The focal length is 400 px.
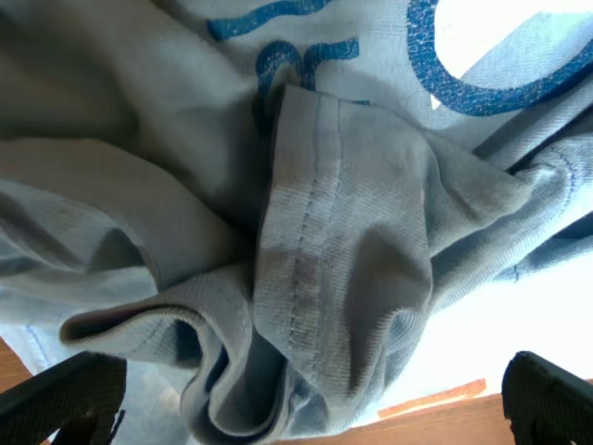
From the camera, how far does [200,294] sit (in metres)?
0.072

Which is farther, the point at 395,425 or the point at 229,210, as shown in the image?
the point at 395,425

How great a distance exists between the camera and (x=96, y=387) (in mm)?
86

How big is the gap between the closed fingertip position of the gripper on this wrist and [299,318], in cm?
1.9

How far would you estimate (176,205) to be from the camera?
0.253 ft

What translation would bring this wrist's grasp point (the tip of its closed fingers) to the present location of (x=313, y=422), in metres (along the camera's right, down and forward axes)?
(0.000, 0.016, 0.005)

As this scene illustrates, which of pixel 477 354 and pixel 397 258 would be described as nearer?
pixel 397 258

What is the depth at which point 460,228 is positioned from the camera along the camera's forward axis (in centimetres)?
10.6

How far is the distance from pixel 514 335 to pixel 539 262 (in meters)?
0.050

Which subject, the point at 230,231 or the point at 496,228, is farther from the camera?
the point at 496,228

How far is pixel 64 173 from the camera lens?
0.221 ft

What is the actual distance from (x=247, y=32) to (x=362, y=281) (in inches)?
2.36

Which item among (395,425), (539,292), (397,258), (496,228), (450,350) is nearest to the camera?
(397,258)

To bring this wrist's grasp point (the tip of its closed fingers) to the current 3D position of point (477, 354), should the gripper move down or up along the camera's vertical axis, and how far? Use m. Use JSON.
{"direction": "down", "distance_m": 0.027}

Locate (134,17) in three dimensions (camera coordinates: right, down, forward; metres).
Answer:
(-0.032, -0.040, 0.080)

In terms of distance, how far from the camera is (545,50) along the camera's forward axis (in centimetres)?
9.3

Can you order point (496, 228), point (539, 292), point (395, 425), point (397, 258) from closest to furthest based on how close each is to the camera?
point (397, 258) < point (496, 228) < point (539, 292) < point (395, 425)

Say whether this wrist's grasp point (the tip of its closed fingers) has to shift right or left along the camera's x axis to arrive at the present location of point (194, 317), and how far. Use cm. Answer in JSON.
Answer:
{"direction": "left", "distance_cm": 2.1}

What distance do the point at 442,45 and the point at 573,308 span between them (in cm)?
13.0

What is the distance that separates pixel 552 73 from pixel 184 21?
90 mm

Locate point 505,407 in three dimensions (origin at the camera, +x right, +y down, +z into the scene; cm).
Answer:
(5.0, 4.5, 9.3)

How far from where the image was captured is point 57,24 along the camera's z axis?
0.082m

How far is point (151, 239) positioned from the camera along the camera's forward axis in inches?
2.77

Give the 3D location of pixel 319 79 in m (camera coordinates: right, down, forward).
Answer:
(0.006, -0.035, 0.097)

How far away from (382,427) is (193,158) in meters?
0.223

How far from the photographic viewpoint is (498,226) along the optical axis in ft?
0.361
